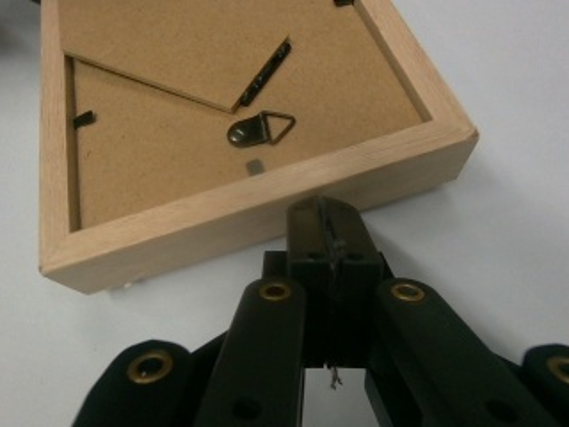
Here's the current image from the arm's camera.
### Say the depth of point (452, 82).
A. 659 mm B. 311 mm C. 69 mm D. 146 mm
D

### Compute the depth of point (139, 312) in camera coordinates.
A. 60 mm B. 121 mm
B

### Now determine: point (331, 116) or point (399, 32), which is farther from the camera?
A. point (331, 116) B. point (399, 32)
B

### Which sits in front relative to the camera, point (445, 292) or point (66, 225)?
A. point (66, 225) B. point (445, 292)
A

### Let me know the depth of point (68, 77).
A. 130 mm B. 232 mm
A

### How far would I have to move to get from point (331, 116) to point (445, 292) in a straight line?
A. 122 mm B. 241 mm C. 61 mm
C

